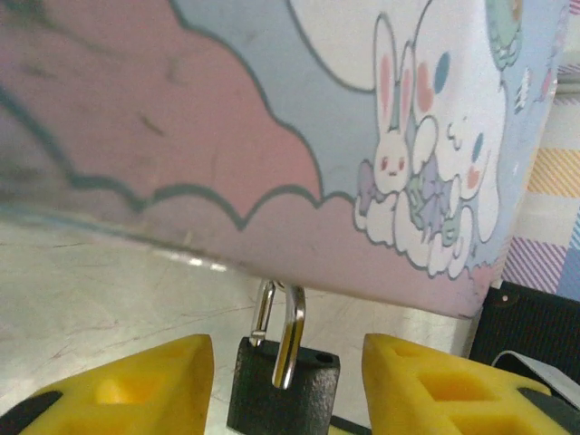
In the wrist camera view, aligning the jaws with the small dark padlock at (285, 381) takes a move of 0 cm left and 1 cm down.
